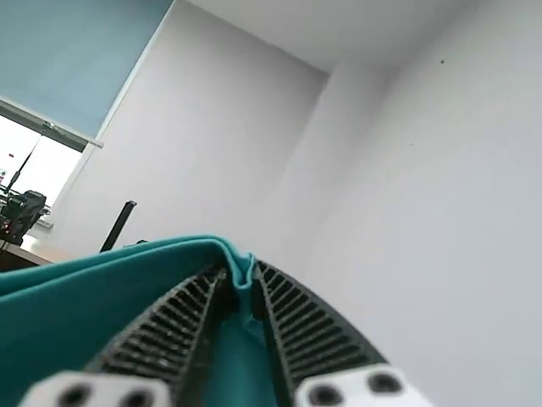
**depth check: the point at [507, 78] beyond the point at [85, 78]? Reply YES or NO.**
NO

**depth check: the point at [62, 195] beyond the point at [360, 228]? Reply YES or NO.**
YES

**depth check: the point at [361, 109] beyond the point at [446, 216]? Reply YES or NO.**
YES

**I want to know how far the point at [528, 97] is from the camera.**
About 0.95 metres

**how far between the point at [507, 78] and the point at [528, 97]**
About 0.14 metres

